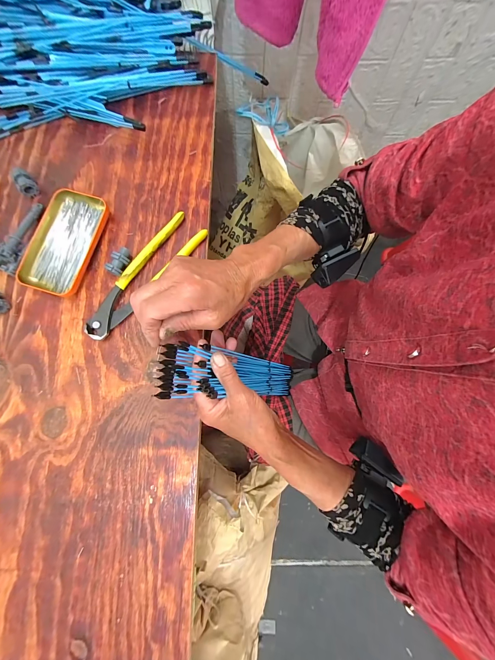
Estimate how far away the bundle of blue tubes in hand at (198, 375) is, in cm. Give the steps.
Edge pixels: (153, 374), (292, 371)
Physical span across the view ~ 22.1 cm
Span in the image = sqrt((292 - 153)**2 + (374 - 371)**2) = 139 px
Focal length ~ 260 px
Distance from the camera = focal length * physical span / span in the image = 260 * 22.1 / 139 = 41.3 cm
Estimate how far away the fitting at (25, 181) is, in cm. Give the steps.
Edge pixels: (13, 169), (38, 195)
Physical span across the view ~ 5.1 cm
Span in the image = sqrt((38 - 13)**2 + (195 - 169)**2) = 36 px
Distance from the camera = focal length * physical span / span in the image = 260 * 5.1 / 36 = 36.8 cm
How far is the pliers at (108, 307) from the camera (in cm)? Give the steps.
Edge pixels: (203, 229), (93, 340)
Physical span across the view ~ 21.2 cm
Span in the image = sqrt((203 - 93)**2 + (340 - 229)**2) = 156 px
Distance from the camera = focal length * physical span / span in the image = 260 * 21.2 / 156 = 35.3 cm
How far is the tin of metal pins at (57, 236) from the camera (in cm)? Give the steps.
Edge pixels: (84, 193), (41, 291)
Physical span across the view ~ 14.7 cm
Span in the image = sqrt((84 - 41)**2 + (291 - 193)**2) = 107 px
Distance from the camera = focal length * physical span / span in the image = 260 * 14.7 / 107 = 35.7 cm
